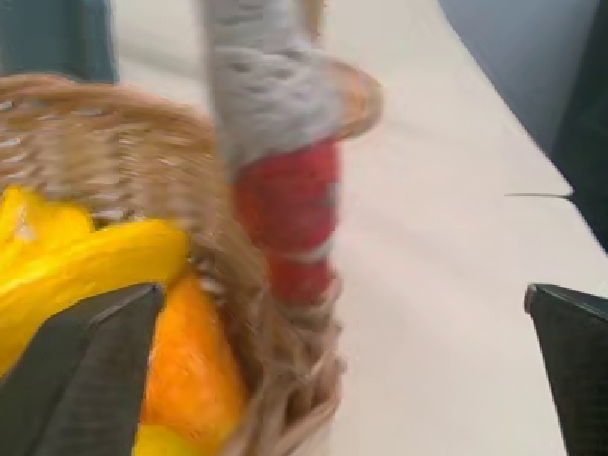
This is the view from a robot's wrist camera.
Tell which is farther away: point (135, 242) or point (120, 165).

point (120, 165)

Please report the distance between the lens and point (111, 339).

I'd say 7.8 cm.

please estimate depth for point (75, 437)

About 6.5 cm.

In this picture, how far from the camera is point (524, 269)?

32.1 cm, roughly.

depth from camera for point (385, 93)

About 48.0 cm from the camera.

